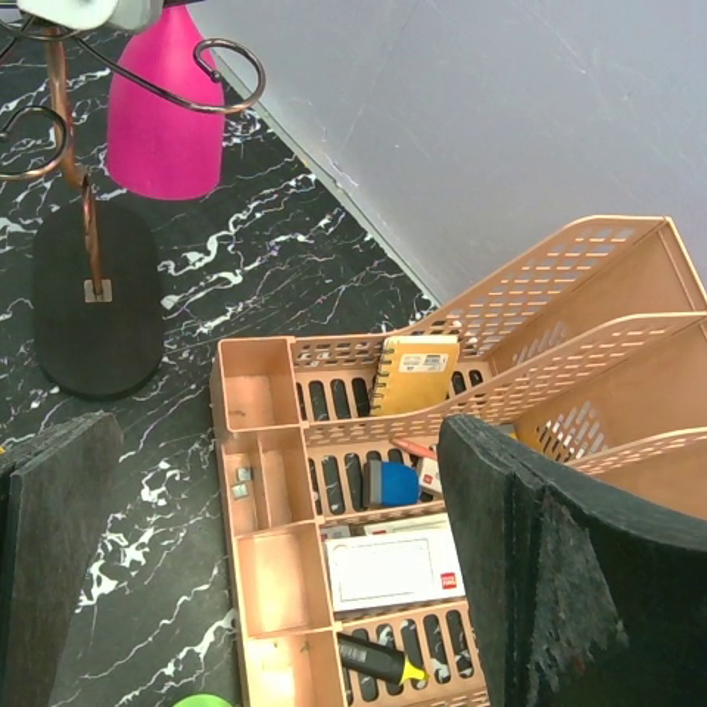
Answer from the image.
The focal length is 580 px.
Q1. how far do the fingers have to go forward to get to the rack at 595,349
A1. Roughly 195mm.

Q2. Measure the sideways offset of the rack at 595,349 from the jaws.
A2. Probably 231mm right.

